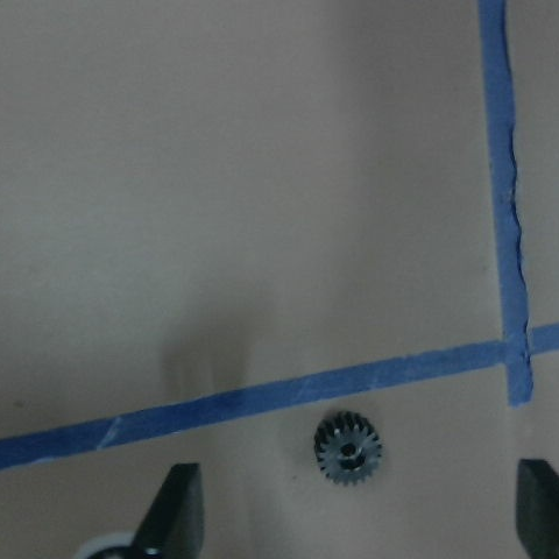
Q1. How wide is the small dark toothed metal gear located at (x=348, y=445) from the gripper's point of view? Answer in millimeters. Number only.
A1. 22

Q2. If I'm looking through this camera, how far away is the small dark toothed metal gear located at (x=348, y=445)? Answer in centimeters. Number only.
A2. 18.4

